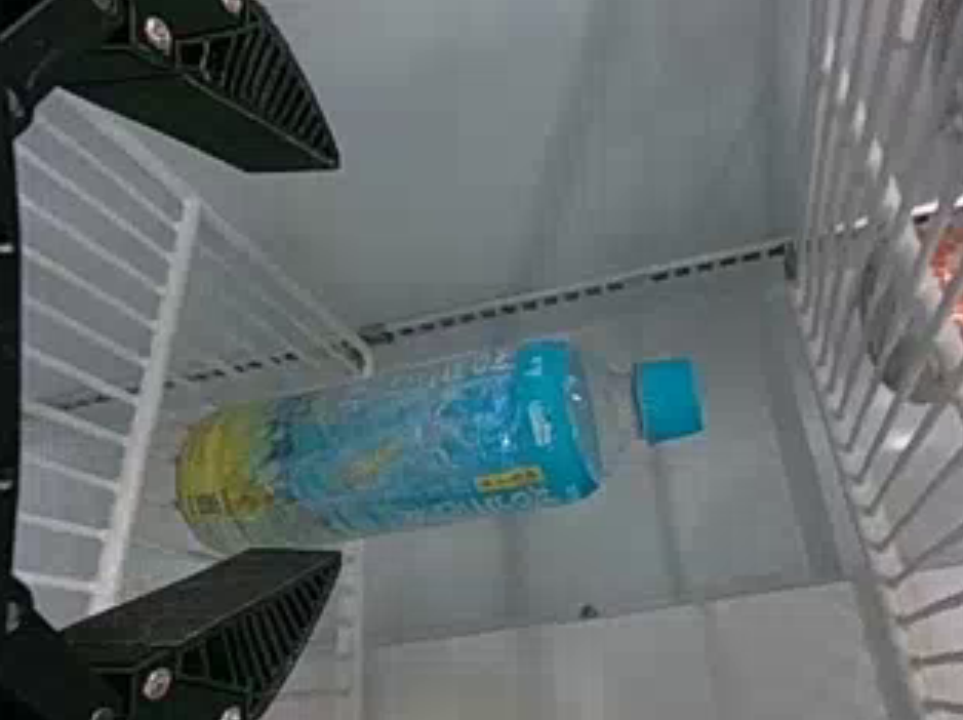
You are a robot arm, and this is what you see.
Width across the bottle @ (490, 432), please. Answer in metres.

0.060 meters

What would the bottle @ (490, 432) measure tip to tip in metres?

0.205 meters

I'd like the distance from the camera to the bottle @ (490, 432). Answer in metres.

0.235 meters

